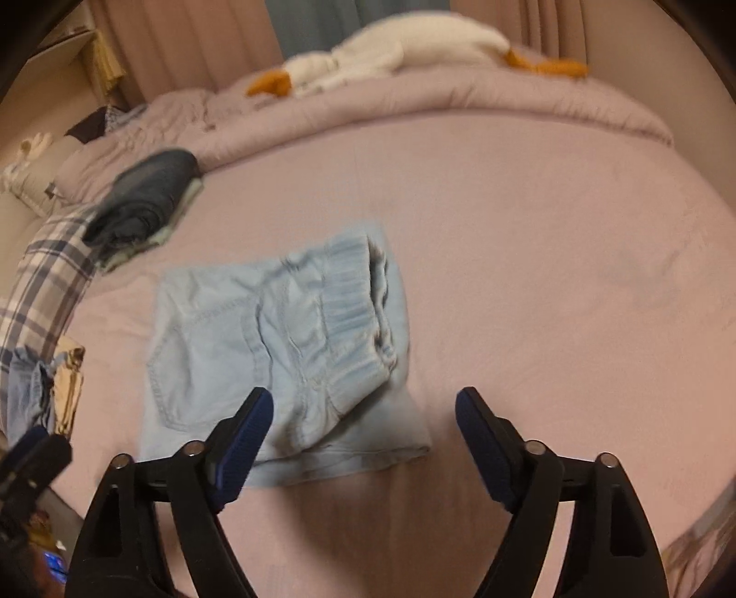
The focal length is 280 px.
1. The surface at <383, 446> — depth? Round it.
Its depth is about 6 inches.
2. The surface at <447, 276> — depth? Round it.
Its depth is about 9 inches.
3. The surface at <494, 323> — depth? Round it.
Its depth is about 7 inches.
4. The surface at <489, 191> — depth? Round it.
Its depth is about 11 inches.
